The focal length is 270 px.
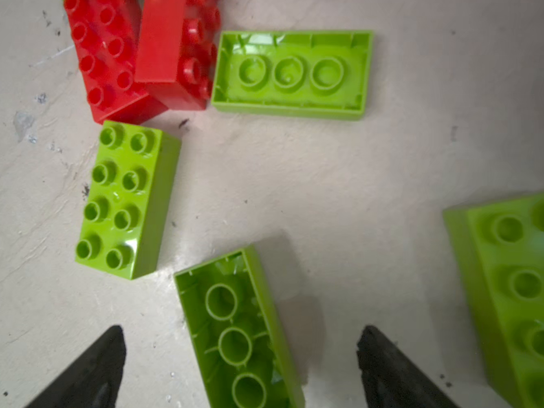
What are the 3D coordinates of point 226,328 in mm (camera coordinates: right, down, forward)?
(-19, 47, 111)

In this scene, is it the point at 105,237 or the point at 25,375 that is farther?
the point at 25,375

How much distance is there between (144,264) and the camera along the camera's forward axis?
122 mm

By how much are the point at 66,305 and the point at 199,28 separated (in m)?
0.148

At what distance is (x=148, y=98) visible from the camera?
118mm

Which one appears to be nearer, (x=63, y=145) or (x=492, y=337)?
(x=492, y=337)

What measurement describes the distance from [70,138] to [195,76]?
0.089 meters

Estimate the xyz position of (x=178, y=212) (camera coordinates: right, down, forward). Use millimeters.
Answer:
(-47, 4, 133)

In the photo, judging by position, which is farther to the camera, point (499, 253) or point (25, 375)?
point (25, 375)

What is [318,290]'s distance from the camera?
0.404 feet

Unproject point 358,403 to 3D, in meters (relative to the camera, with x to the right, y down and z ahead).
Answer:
(0.034, 0.076, 0.120)

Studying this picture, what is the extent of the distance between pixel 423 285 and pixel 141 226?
0.118 m

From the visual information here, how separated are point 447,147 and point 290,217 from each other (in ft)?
0.224

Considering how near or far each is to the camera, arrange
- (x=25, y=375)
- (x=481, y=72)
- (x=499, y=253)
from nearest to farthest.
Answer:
(x=499, y=253)
(x=481, y=72)
(x=25, y=375)

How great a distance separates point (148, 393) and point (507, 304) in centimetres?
15.0

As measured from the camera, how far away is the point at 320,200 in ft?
0.407

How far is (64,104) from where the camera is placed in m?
0.144

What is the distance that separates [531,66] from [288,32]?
0.309ft

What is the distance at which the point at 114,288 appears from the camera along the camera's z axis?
0.447ft

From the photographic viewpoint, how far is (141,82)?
4.11 inches

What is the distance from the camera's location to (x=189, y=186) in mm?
133

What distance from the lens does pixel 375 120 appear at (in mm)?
123

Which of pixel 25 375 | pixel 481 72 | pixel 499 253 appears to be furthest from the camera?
pixel 25 375
